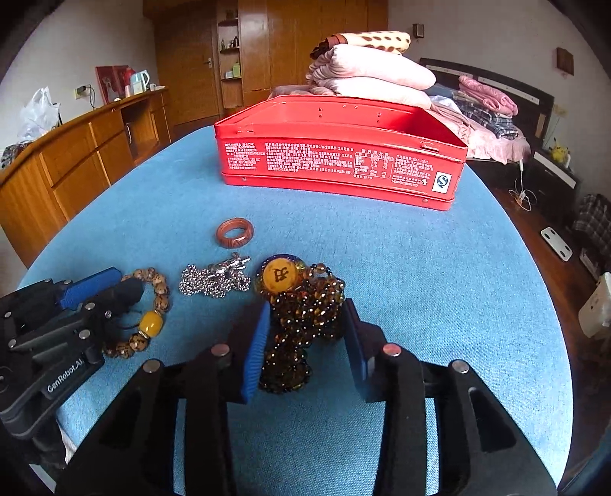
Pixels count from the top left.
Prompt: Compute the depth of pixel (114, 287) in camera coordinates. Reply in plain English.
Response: Maybe 0.112m.

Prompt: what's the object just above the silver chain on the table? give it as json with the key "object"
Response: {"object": "reddish-brown ring or bangle"}

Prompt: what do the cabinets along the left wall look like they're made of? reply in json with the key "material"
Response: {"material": "wood"}

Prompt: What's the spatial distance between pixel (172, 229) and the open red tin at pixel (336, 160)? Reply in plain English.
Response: Just about 0.159m.

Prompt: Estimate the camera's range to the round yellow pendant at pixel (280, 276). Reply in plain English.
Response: That's 0.136m.

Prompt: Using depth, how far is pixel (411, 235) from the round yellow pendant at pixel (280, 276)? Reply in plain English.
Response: roughly 0.110m

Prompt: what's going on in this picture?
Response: black gripper jaws are reaching over a blue-covered table with some beaded jewelry, a silver chain, a reddish ring and a red tin on it, in a bedroom.

